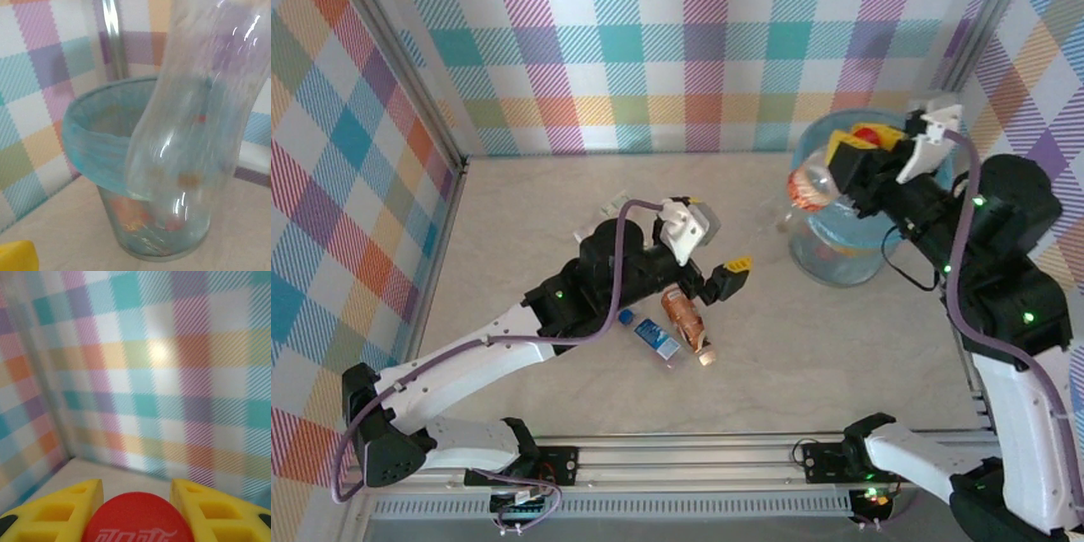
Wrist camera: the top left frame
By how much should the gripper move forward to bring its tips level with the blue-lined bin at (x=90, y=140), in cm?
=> 25 cm
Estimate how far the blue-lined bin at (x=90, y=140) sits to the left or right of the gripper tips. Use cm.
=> left by 10 cm
